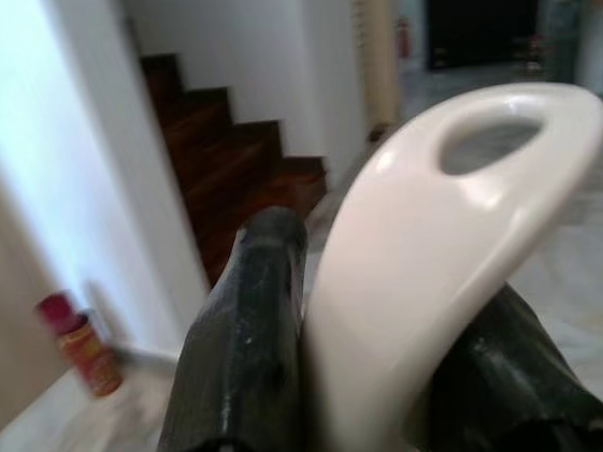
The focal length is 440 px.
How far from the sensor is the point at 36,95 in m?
0.836

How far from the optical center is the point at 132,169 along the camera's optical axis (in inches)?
35.24

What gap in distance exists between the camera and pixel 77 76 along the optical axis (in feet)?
2.593

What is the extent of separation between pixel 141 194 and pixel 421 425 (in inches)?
36.78

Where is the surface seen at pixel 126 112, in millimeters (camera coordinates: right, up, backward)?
(-354, 230, -872)

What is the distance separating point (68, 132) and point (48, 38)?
0.170m

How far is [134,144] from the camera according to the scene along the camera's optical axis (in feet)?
2.938

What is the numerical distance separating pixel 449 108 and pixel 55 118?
3.101 feet

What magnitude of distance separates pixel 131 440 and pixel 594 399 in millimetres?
1147

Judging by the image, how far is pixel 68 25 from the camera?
774mm

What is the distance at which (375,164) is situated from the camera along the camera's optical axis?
2.57 inches

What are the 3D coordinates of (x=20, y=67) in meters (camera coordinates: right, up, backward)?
(-0.534, 0.302, -0.819)

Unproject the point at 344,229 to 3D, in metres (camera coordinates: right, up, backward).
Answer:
(0.006, 0.000, -0.063)

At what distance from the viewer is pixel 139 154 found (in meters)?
0.908

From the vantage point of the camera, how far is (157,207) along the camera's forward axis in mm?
962

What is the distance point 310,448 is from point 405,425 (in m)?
0.014

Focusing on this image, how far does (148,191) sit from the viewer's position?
93.6 cm
